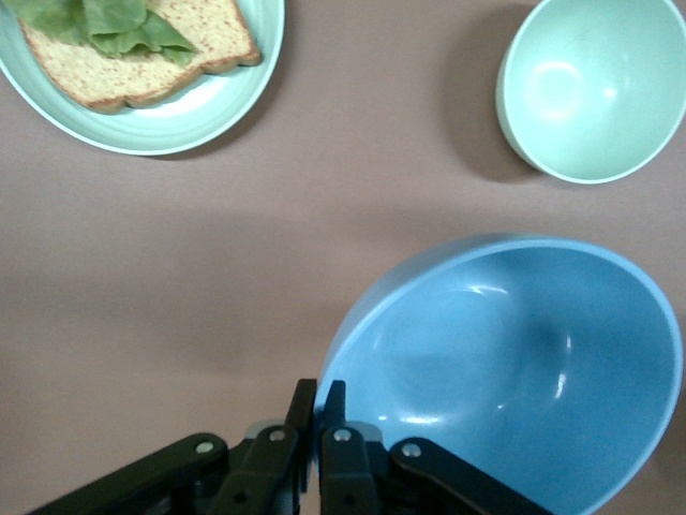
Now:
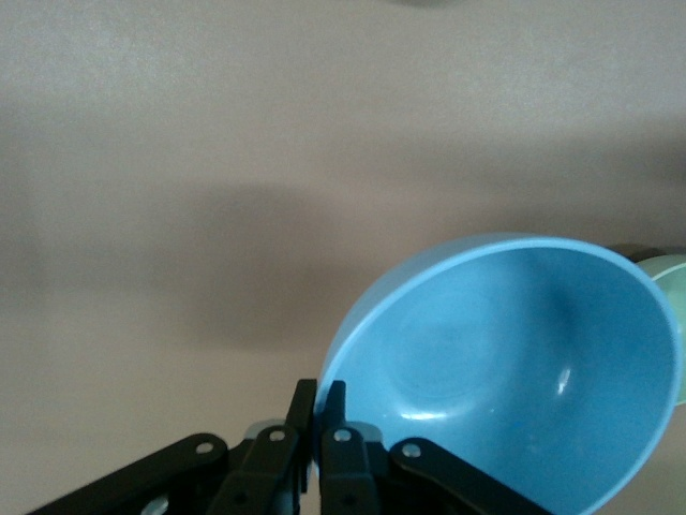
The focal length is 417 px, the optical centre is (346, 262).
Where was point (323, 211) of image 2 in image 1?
hidden
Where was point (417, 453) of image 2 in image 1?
on the gripper
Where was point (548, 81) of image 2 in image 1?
[666, 242]
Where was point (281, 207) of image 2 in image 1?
hidden
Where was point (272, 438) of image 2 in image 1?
on the gripper
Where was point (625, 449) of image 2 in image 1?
moved
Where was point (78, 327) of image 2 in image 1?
hidden
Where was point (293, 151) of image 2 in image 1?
hidden
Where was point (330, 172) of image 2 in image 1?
hidden
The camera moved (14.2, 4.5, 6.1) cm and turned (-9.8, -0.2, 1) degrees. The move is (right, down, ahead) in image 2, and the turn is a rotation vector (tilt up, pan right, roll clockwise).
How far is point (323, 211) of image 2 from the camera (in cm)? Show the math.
In image 1: hidden, so can't triangulate
Estimated depth: about 31.8 cm
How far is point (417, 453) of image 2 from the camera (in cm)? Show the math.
In image 1: it moves with the camera, so can't triangulate
Estimated depth: about 10.8 cm
